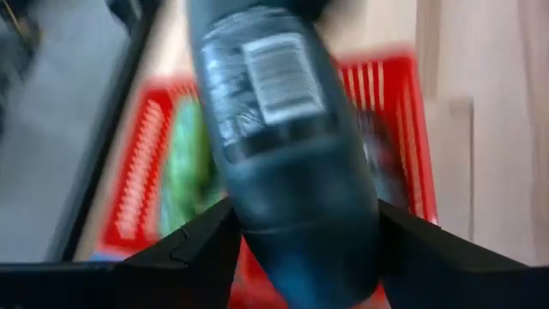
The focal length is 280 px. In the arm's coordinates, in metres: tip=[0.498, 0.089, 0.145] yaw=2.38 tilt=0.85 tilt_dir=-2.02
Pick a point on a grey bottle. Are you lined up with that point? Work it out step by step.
Grey bottle: at (287, 147)
Where the gripper would land if it went straight down: (302, 205)
Gap right in the picture ≈ 0.006 m, ignoring height (the point only appears left of the landing spot because of the viewpoint)
Gap up in the picture ≈ 0.005 m
Picture right, in the arm's axes = (cos(yaw), sin(yaw)) = (cos(2.38), sin(2.38)) = (-0.724, 0.690)
Picture up, in the arm's axes = (-sin(yaw), cos(yaw)) = (-0.690, -0.724)
Move = gap right · picture right + gap up · picture up = 0.006 · (-0.724, 0.690) + 0.005 · (-0.690, -0.724) = (-0.008, 0.001) m
Target = tip + move = (0.498, 0.089) + (-0.008, 0.001) = (0.490, 0.090) m
Distance to move = √((-0.008)² + 0.001²) = 0.008 m
Lined up (within 0.02 m)? 0.008 < 0.02, so yes
